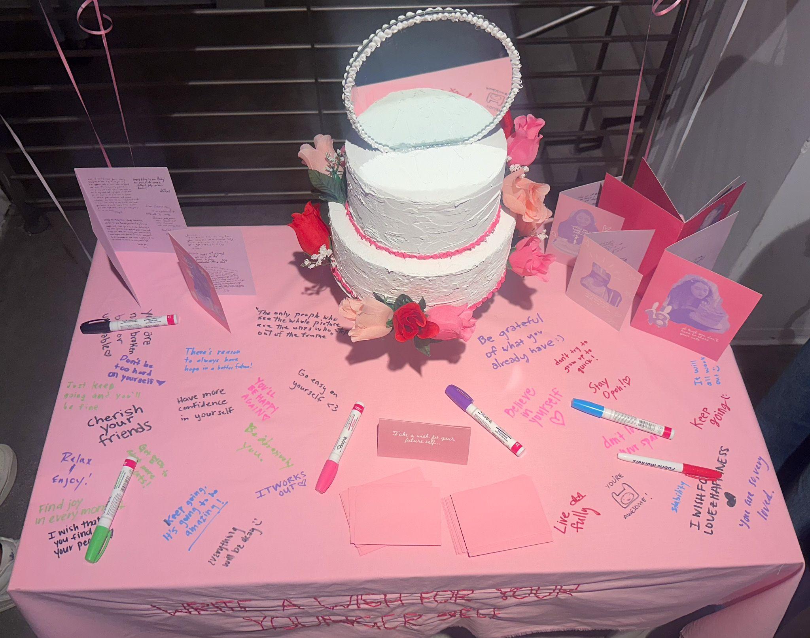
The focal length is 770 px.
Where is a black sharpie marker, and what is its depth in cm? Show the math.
Location: (126, 324)
Edges: (78, 329), (179, 319)
Size in the image = √((179 − 78)² + (329 − 319)²) = 101 px
Actual size ≈ 13.5 cm
Distance = focal length × actual size / size in the image = 770 × 13.5 / 101 = 102.9 cm
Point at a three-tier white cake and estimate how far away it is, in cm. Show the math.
Location: (423, 207)
Edges: (415, 298), (434, 89)
Size in the image = √((434 − 415)² + (298 − 89)²) = 210 px
Actual size ≈ 24.2 cm
Distance = focal length × actual size / size in the image = 770 × 24.2 / 210 = 88.7 cm
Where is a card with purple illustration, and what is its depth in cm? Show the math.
Location: (695, 296)
Edges: (687, 347), (708, 227)
Size in the image = √((708 − 687)² + (347 − 227)²) = 122 px
Actual size ≈ 15.5 cm
Distance = focal length × actual size / size in the image = 770 × 15.5 / 122 = 97.8 cm
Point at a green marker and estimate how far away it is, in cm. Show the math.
Location: (109, 513)
Edges: (89, 562), (132, 457)
Size in the image = √((132 − 89)² + (562 − 457)²) = 113 px
Actual size ≈ 12.8 cm
Distance = focal length × actual size / size in the image = 770 × 12.8 / 113 = 87.2 cm
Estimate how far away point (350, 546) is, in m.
0.875
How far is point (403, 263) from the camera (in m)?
0.894
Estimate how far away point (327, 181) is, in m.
0.942
